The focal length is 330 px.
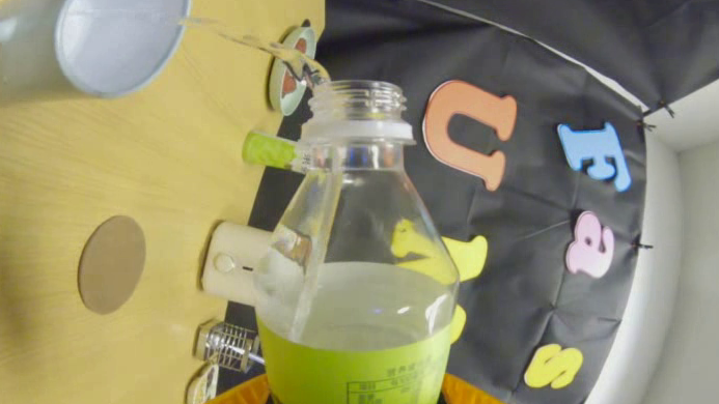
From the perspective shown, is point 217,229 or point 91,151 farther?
point 217,229

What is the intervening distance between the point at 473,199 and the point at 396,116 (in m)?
0.830

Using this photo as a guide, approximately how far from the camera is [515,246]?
881 millimetres

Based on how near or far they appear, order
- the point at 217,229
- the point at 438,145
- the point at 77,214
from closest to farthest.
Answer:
the point at 77,214
the point at 217,229
the point at 438,145

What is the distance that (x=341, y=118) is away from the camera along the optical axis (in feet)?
0.319

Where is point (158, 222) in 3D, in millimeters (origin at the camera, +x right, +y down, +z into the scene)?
(-269, 23, 389)

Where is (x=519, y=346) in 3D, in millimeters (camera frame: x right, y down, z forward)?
(502, 500, 859)

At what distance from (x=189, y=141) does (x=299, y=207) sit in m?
0.410

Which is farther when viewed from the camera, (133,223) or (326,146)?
(133,223)

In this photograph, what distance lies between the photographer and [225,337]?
0.578 metres

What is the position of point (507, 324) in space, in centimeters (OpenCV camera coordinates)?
(44.6, 40.8, 86.2)

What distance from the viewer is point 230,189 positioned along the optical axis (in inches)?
25.25

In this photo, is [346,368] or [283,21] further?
[283,21]

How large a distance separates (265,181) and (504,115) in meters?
0.706

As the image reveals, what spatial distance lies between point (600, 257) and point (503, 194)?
0.479 metres

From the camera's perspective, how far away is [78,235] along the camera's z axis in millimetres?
231

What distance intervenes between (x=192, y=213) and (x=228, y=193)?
5.81 inches

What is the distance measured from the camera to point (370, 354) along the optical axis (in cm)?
7.9

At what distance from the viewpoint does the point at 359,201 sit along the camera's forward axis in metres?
0.093

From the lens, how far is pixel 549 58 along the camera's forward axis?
927mm

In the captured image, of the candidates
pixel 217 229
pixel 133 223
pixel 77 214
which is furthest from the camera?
pixel 217 229

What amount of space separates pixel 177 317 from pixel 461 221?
723mm

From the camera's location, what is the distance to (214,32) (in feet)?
1.238
